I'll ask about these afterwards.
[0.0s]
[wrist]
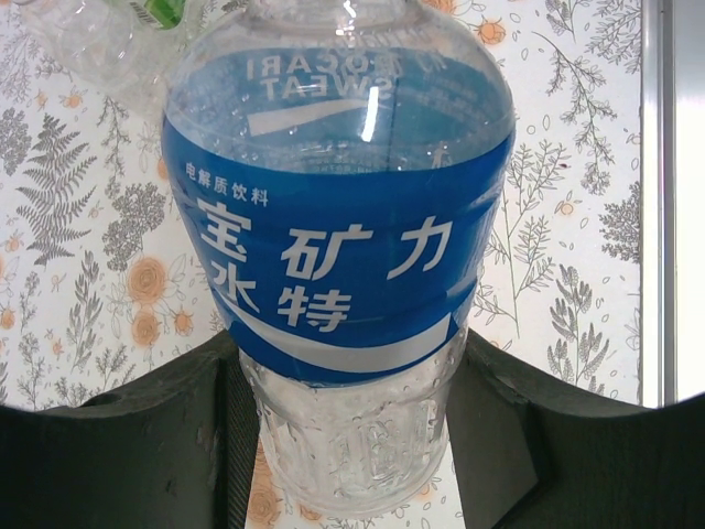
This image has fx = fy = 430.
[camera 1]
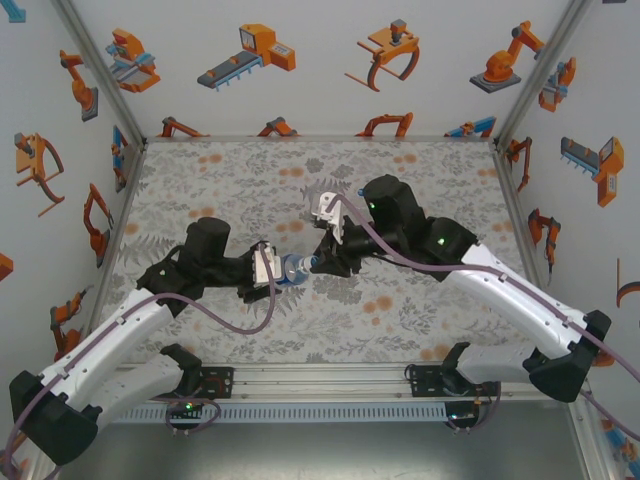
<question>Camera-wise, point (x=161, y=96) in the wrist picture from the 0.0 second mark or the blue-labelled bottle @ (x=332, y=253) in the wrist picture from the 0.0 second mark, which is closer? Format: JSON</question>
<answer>{"result": "blue-labelled bottle @ (x=332, y=253) in the wrist picture from the 0.0 second mark"}</answer>
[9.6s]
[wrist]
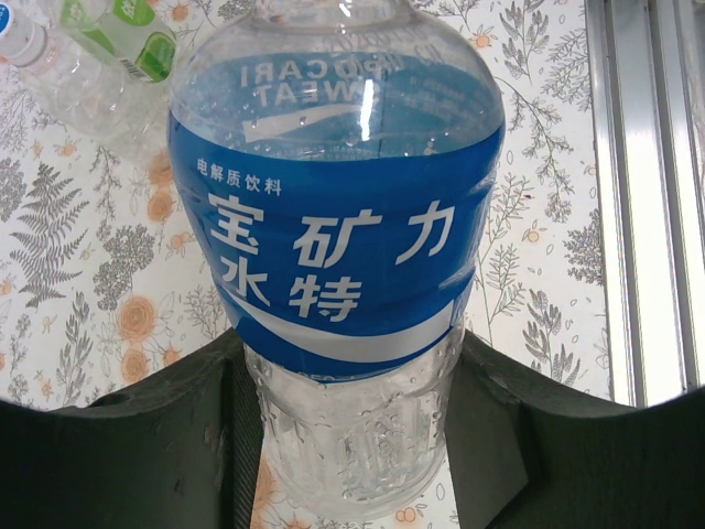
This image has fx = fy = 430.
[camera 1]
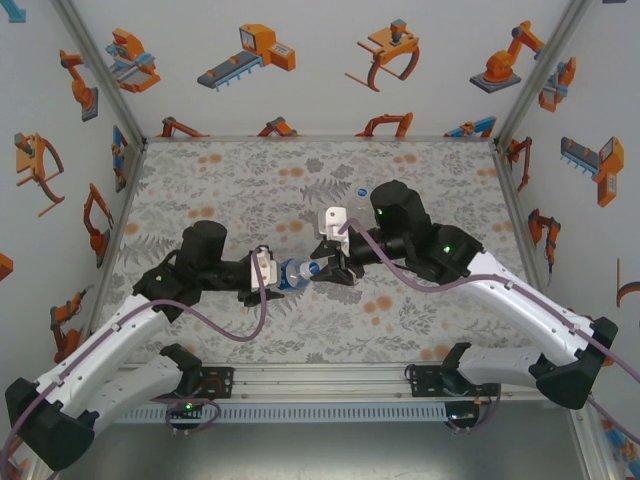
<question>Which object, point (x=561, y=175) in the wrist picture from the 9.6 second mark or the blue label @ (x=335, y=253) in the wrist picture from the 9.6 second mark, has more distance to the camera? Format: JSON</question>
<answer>{"result": "point (x=561, y=175) in the wrist picture from the 9.6 second mark"}</answer>
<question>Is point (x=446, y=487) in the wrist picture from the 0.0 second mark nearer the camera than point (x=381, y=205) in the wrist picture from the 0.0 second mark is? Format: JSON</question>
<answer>{"result": false}</answer>
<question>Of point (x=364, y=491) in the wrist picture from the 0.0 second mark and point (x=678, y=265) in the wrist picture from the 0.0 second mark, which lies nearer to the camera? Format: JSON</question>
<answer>{"result": "point (x=364, y=491) in the wrist picture from the 0.0 second mark"}</answer>
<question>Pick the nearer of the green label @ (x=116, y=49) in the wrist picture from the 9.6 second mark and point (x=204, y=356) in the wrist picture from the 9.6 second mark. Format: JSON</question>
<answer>{"result": "point (x=204, y=356) in the wrist picture from the 9.6 second mark"}</answer>
